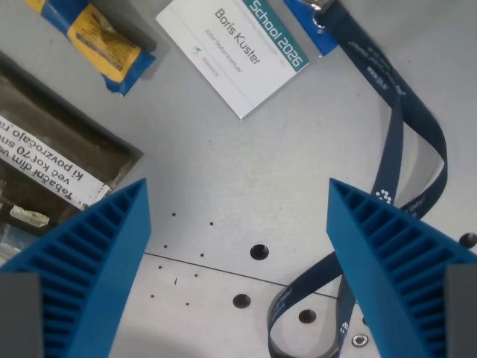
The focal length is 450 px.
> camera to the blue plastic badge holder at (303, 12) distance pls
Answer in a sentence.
The camera is 340 mm from the blue plastic badge holder at (303, 12).
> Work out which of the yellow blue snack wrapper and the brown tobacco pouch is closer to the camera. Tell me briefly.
Looks like the yellow blue snack wrapper.
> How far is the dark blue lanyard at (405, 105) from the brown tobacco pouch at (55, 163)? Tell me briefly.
Somewhere around 295 mm.
